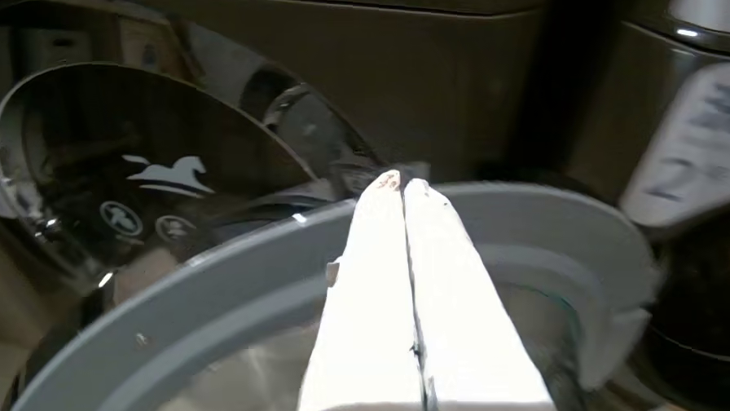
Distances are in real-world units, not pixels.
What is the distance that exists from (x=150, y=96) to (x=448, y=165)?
275mm

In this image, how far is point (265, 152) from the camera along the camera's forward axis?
0.502m

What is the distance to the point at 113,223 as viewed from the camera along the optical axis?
2.042 ft

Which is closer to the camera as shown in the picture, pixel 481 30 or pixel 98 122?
pixel 481 30

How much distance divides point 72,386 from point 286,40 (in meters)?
0.279

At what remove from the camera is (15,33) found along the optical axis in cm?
45.9

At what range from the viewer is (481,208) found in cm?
29.4

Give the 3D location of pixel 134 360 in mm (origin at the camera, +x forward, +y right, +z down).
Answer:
(273, -122, 82)

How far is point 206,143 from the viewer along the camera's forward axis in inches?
19.97

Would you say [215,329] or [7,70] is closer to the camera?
[215,329]

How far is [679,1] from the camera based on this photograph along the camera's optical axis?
0.329 meters

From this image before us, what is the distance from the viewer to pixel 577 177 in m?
0.441

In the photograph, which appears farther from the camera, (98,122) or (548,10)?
(98,122)

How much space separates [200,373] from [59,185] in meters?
0.410

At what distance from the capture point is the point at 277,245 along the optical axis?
9.97 inches

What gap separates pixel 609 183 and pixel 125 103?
1.402ft

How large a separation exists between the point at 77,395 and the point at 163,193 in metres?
0.318

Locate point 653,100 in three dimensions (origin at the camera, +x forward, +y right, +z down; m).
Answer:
(0.370, 0.198, -0.072)

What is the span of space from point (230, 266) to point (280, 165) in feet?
0.873

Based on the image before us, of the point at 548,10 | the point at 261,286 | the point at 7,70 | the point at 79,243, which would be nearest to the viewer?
the point at 261,286

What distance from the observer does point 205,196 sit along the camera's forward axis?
1.836 ft

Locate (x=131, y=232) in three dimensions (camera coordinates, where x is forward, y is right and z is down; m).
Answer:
(0.627, -0.279, 0.031)

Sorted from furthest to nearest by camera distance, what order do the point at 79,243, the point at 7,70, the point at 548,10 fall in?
the point at 79,243, the point at 7,70, the point at 548,10
